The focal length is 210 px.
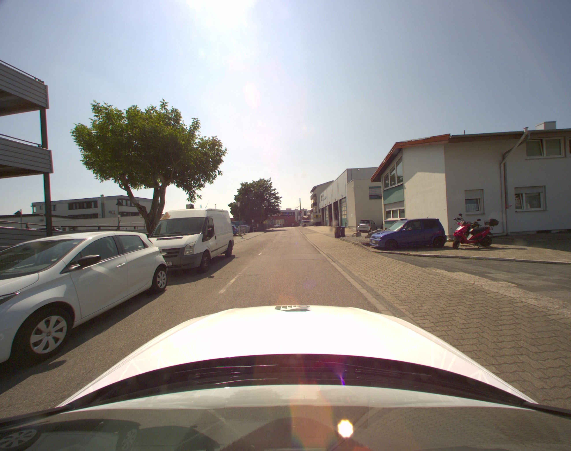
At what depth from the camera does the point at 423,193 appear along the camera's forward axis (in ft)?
45.2

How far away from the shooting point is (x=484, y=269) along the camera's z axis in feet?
17.8

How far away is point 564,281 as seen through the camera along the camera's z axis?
13.9 feet

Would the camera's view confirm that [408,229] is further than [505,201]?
No

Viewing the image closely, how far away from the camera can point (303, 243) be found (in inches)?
629

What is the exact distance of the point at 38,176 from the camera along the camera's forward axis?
403 inches

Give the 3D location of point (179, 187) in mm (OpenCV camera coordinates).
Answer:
(-8016, -2651, 15516)

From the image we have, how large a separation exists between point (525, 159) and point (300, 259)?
536 inches

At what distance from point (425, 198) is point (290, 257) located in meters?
9.91

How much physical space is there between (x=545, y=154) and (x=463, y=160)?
454cm

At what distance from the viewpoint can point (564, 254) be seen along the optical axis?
6.77 m

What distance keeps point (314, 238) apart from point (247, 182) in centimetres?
3427

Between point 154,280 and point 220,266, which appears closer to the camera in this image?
point 154,280

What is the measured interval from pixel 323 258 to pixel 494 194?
10.6m

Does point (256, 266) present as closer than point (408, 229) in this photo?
Yes

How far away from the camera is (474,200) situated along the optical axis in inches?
536

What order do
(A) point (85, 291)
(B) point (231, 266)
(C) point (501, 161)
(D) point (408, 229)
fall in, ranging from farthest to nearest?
(C) point (501, 161) > (D) point (408, 229) > (B) point (231, 266) > (A) point (85, 291)

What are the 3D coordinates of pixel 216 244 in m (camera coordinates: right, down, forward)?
(-2.87, 0.77, 8.40)

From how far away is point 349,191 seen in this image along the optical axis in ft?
99.9

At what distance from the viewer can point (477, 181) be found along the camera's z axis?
11.6 metres

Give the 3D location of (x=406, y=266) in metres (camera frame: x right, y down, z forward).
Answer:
(3.50, 1.24, 6.37)

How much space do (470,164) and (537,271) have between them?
29.1 ft

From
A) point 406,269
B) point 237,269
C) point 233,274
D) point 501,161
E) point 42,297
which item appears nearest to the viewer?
point 42,297
